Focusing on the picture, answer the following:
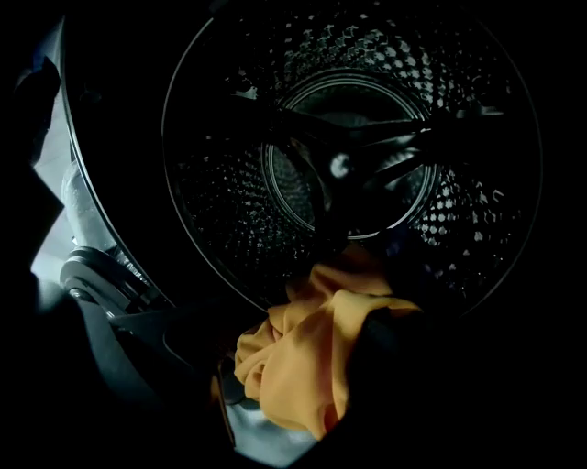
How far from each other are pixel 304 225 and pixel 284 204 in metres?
0.11

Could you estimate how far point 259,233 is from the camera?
0.42m

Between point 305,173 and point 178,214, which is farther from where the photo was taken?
point 305,173

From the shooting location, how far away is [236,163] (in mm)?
348

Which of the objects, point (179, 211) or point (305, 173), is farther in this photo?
point (305, 173)

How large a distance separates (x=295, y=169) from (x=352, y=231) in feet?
0.94

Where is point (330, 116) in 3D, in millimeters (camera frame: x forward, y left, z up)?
(295, -103, 305)

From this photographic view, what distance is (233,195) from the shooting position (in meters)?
0.36

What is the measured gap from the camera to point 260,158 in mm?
422

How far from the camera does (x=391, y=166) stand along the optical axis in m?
0.30

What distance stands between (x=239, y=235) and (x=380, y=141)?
44.4 cm

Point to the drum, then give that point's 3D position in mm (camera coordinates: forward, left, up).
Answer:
(229,183), at (341, 165, 131)

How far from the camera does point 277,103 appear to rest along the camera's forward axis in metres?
0.32

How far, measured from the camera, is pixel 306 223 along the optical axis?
20.80 inches

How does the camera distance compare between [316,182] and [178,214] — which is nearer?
[178,214]

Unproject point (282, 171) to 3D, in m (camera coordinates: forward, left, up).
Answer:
(0.461, 0.033, 0.213)

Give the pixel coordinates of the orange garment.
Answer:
[312,366]

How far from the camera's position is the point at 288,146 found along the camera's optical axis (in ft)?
1.29

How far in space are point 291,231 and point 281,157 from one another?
0.26 metres
